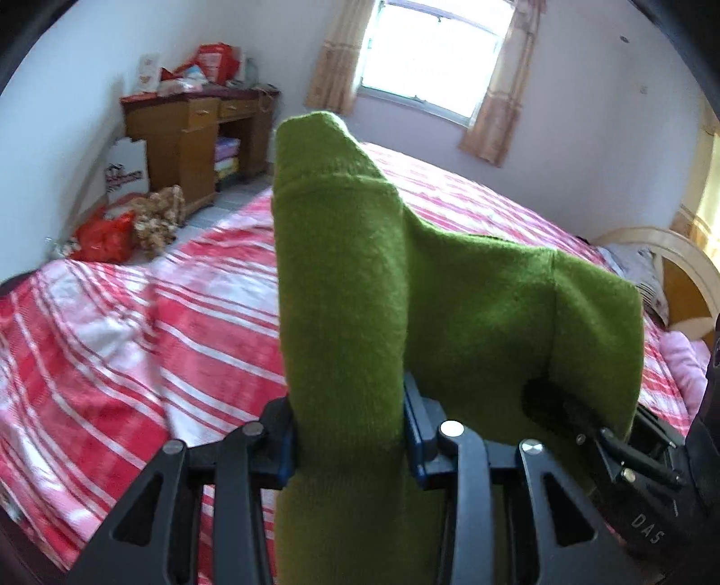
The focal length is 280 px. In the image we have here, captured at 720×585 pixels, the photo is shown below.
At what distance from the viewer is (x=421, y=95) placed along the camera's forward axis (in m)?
1.561

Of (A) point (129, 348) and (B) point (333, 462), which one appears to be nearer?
(B) point (333, 462)

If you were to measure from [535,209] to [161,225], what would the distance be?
255.6cm

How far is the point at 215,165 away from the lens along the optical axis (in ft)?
4.644

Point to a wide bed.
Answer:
[149, 332]

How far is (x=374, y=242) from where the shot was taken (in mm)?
84

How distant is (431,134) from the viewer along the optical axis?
169.6 cm

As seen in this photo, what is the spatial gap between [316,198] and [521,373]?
0.128 metres

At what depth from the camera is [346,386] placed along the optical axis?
0.079 m

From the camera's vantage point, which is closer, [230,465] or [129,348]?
[230,465]

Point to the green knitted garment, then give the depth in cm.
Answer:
[351, 293], 8.0 cm

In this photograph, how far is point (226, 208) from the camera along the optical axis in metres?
1.487

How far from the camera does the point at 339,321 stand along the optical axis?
80mm

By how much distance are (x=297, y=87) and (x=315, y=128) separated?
2.236 metres

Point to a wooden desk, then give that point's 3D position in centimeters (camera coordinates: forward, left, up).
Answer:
(188, 134), at (100.7, 81.6, 86.3)

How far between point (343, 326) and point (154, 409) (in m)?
0.165

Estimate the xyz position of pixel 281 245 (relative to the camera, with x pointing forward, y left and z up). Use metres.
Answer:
(0.085, 0.022, 0.019)

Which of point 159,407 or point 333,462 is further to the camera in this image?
point 159,407

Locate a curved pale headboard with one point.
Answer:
(666, 252)

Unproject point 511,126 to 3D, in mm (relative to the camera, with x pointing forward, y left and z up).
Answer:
(1408, -1151, 1291)

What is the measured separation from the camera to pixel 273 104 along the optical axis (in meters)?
1.616

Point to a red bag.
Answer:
(105, 236)
